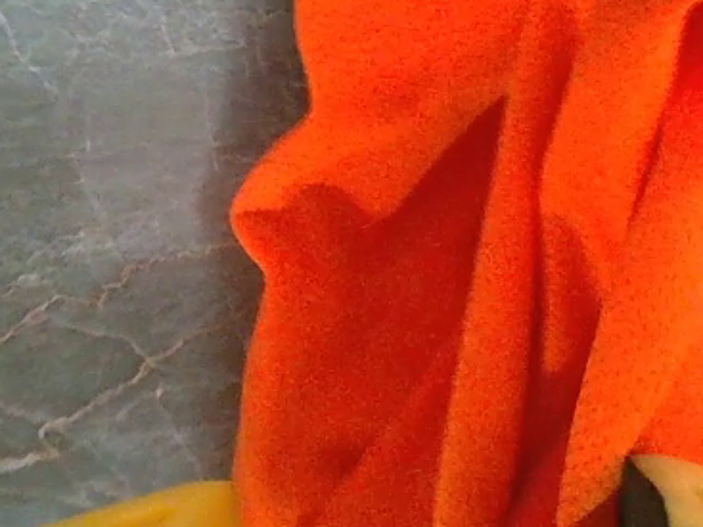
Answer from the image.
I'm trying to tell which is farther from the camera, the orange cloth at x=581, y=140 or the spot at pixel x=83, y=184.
The spot at pixel x=83, y=184

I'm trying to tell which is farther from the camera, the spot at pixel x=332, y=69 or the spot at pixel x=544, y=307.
The spot at pixel x=332, y=69

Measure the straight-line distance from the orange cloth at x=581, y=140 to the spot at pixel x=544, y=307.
2.4 centimetres

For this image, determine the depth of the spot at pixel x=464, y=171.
13.0 centimetres

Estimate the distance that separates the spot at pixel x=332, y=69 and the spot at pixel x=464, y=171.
2.9 centimetres

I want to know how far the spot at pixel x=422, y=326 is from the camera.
12.9 centimetres

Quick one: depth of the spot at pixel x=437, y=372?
12.4 centimetres

